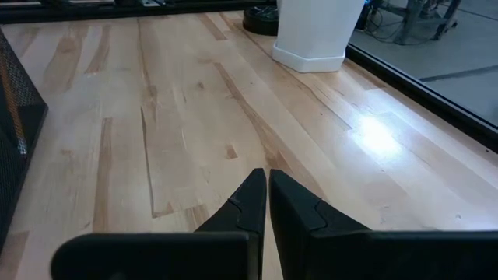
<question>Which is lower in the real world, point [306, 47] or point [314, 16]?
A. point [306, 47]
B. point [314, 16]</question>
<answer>A</answer>
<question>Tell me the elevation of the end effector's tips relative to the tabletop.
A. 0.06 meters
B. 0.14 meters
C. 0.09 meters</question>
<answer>C</answer>
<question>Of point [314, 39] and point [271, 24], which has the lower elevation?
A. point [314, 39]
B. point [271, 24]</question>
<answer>B</answer>
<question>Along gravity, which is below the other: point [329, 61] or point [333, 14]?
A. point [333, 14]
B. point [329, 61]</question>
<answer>B</answer>
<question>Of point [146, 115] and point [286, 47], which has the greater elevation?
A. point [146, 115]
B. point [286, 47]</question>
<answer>B</answer>
